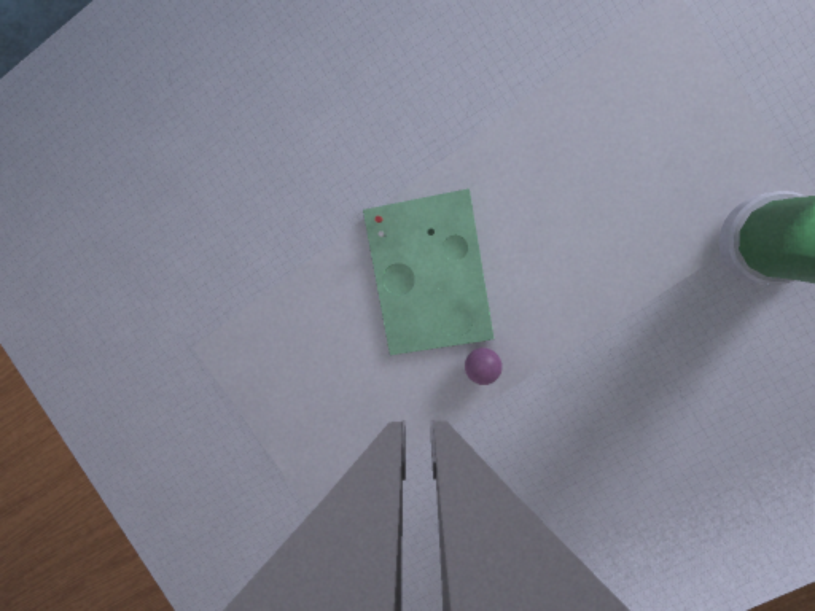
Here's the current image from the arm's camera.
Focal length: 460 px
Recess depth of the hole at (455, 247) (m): 0.006 meters
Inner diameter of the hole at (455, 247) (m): 0.027 meters
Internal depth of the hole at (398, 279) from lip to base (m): 0.007 meters
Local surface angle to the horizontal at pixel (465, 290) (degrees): 0 degrees
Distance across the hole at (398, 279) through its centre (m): 0.036 meters
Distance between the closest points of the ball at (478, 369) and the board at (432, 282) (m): 0.007 meters
